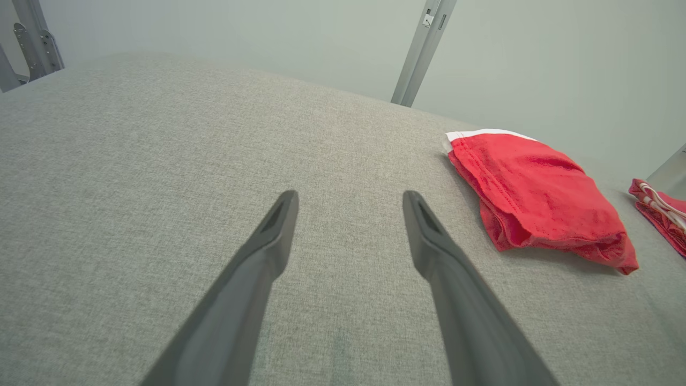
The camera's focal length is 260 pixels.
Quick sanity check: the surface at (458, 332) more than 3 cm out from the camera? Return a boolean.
True

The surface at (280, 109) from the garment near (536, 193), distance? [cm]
~28.7 cm.

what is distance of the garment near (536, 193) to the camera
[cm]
~23.0 cm.

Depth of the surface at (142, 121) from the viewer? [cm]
~25.0 cm.

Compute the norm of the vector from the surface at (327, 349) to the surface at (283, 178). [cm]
~13.8 cm.

